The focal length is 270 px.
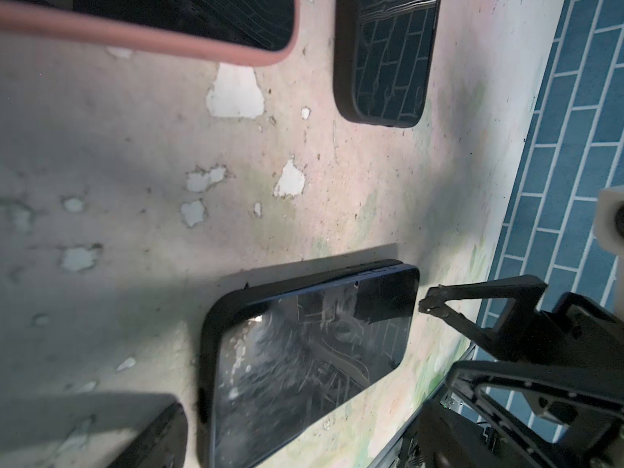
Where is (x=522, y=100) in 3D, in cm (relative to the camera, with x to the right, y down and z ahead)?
(31.4, -18.4, 44.1)

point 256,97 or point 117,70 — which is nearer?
point 117,70

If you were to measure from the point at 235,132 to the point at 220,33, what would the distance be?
0.080 ft

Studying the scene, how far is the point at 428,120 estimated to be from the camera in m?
0.20

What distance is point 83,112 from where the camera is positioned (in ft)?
0.20

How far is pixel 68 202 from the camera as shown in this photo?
0.200 ft

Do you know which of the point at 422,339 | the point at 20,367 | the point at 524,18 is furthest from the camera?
the point at 524,18

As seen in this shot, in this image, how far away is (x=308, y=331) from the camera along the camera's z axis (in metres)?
0.12

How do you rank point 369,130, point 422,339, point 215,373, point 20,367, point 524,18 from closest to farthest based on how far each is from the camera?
point 20,367 < point 215,373 < point 369,130 < point 422,339 < point 524,18

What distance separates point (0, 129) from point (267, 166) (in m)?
0.07

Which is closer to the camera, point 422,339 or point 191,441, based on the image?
point 191,441

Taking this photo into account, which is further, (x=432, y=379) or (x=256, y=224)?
(x=432, y=379)

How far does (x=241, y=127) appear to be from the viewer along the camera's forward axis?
0.09m

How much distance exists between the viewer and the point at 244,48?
7.8 centimetres

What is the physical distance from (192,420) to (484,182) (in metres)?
0.40

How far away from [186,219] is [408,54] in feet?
0.43

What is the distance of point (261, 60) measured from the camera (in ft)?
0.28

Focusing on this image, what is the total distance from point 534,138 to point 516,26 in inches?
14.67

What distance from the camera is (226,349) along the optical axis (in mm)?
89

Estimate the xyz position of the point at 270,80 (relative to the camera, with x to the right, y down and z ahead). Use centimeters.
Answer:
(-1.5, -4.8, 9.6)

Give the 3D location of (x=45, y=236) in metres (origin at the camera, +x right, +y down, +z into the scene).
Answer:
(-0.060, 0.000, 0.059)

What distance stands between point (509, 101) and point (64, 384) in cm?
48.3

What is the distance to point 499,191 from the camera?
0.46 meters
